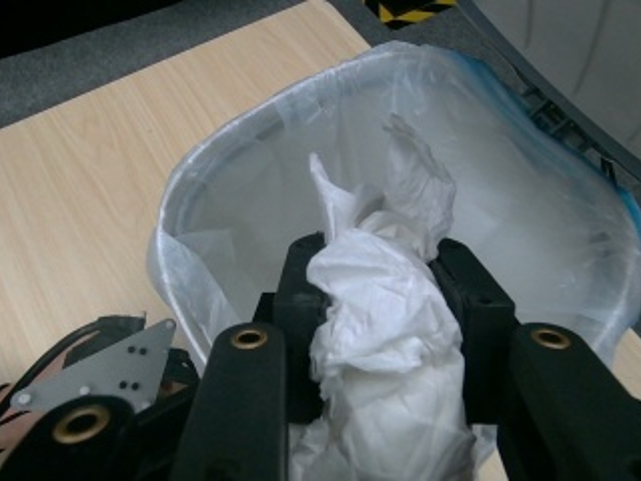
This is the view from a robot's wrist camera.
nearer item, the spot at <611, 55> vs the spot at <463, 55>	the spot at <611, 55>
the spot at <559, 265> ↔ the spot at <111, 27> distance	1419 mm
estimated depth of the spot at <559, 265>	222 mm
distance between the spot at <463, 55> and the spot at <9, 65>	1385 mm
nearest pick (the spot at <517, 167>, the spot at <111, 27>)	the spot at <517, 167>
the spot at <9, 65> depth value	1203 mm
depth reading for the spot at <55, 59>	1219 mm
